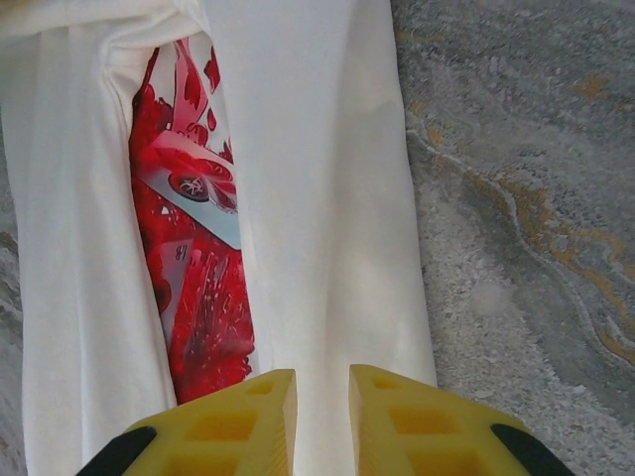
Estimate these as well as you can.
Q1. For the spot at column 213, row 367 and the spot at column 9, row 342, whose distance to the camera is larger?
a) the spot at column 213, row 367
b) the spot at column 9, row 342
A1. b)

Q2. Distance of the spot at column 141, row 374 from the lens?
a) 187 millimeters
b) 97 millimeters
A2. a)

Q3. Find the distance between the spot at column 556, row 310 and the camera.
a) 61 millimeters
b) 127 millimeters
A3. b)

